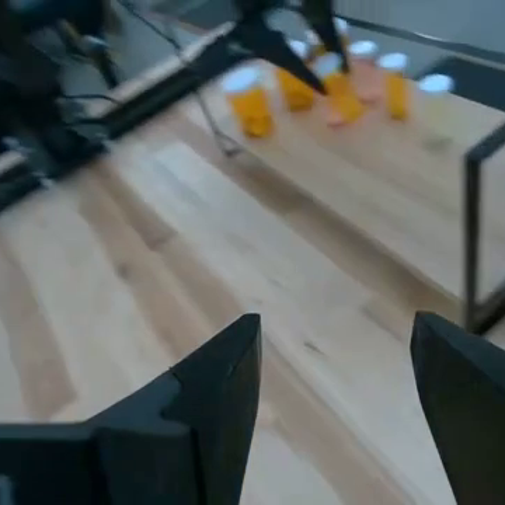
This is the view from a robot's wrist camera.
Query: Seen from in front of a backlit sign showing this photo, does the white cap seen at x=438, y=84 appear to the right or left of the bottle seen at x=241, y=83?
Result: Right
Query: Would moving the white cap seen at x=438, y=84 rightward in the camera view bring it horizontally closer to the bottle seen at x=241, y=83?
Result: No
